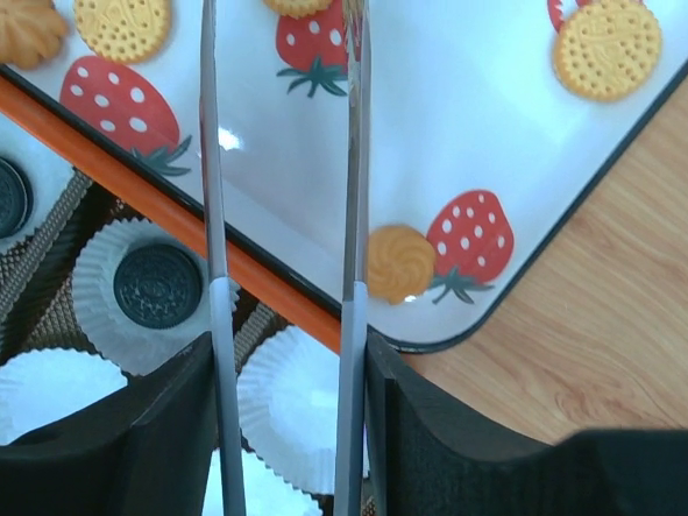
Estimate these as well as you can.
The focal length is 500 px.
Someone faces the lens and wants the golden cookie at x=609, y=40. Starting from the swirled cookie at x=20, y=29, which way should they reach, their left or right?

Left

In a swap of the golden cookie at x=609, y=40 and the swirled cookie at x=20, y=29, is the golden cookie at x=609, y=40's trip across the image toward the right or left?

Left

